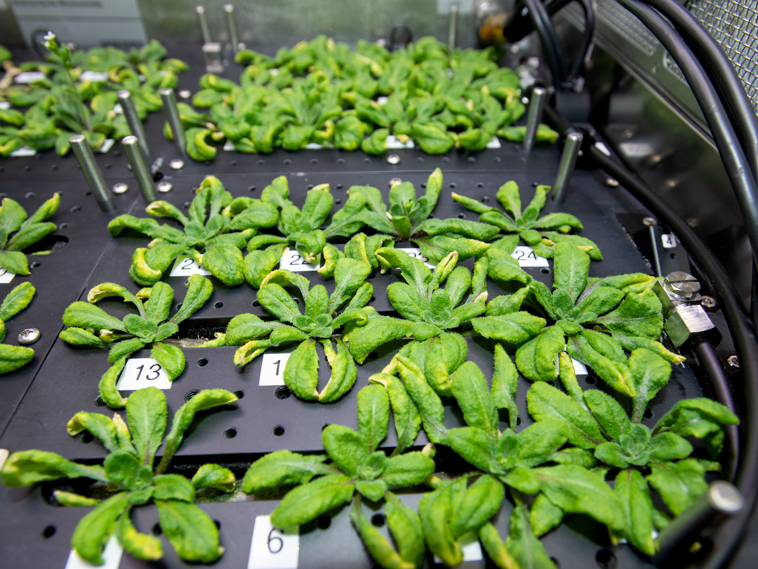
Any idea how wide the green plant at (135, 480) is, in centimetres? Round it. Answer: 6 cm
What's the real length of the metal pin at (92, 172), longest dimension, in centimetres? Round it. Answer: 3 cm
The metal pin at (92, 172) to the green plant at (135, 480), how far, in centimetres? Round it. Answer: 14 cm
